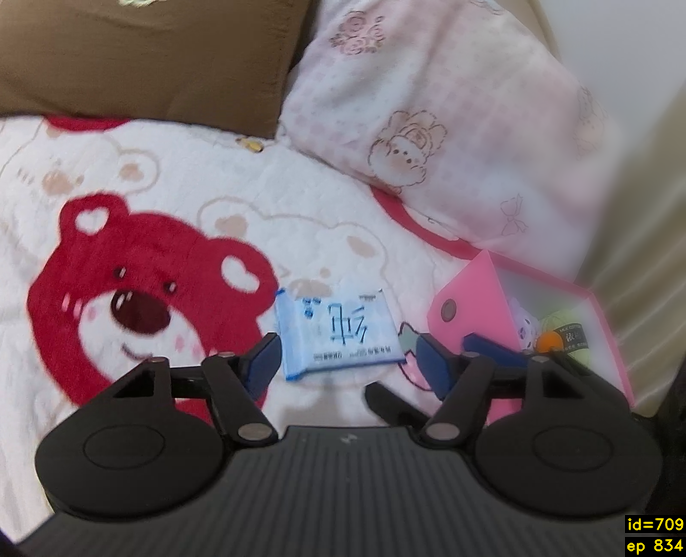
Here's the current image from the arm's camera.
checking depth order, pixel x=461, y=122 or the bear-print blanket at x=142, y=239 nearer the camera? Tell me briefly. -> That would be the bear-print blanket at x=142, y=239.
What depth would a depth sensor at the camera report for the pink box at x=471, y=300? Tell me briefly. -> Approximately 30.1 cm.
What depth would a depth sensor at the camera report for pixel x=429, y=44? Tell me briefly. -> 35.2 cm.
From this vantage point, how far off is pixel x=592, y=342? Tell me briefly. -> That's 37.8 cm.
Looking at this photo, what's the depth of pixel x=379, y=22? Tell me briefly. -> It's roughly 33.4 cm from the lens.
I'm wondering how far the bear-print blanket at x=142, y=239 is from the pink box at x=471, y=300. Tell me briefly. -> Close to 32.4 cm.
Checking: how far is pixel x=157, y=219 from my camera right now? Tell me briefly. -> Maybe 27.5 cm.
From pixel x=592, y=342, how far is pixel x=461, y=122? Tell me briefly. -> Just about 39.4 cm.
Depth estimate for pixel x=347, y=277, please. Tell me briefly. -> Roughly 34.8 cm from the viewpoint.
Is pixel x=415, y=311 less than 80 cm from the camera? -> Yes
